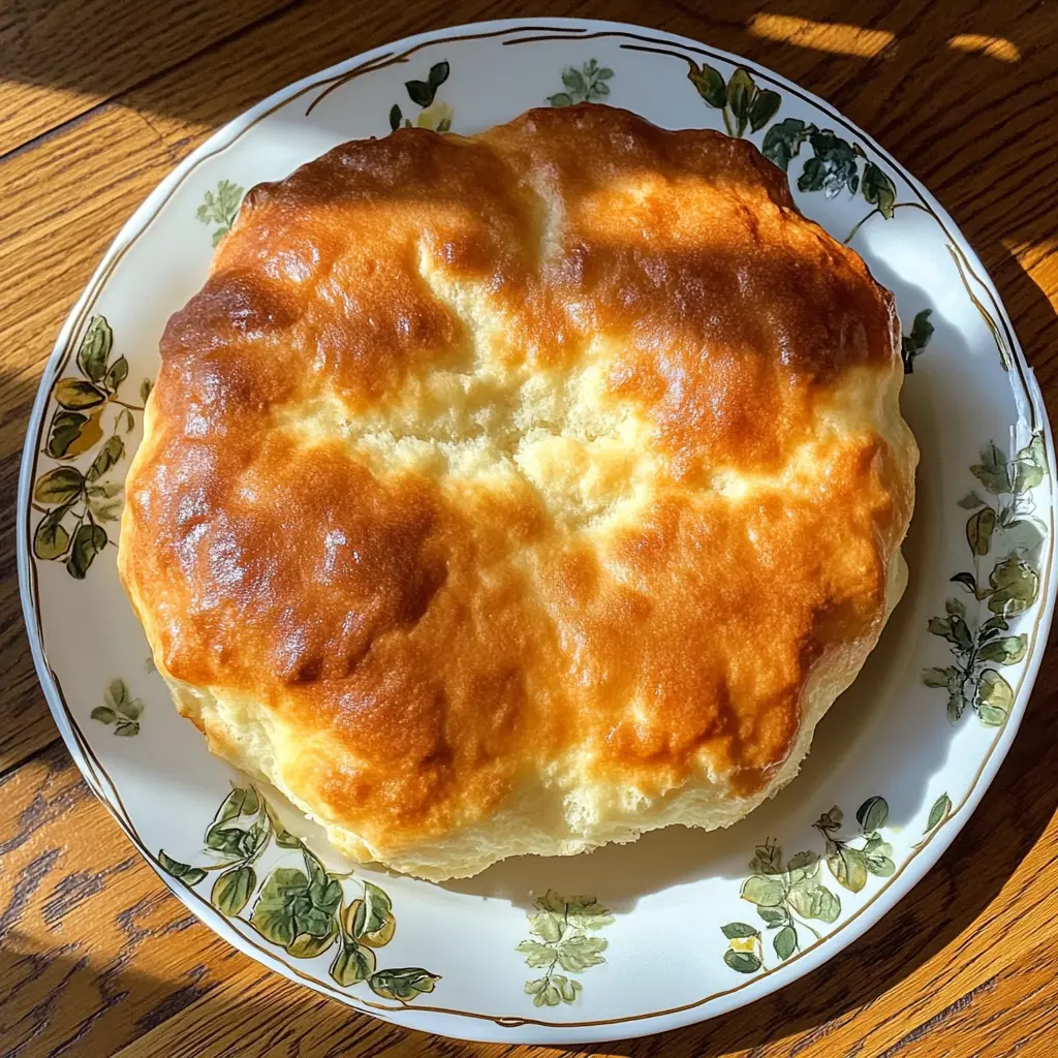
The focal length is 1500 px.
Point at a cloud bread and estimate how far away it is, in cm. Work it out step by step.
Location: (519, 486)
Opposite edges: (163, 670), (887, 302)
Apparent span = √((887 − 163)² + (670 − 302)²) = 812 px
Real span ≈ 15.0 cm
Depth = focal length × real span / apparent span = 1500 × 15.0 / 812 = 27.7 cm
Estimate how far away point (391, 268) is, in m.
0.280
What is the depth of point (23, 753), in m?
0.327
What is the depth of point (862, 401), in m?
0.285
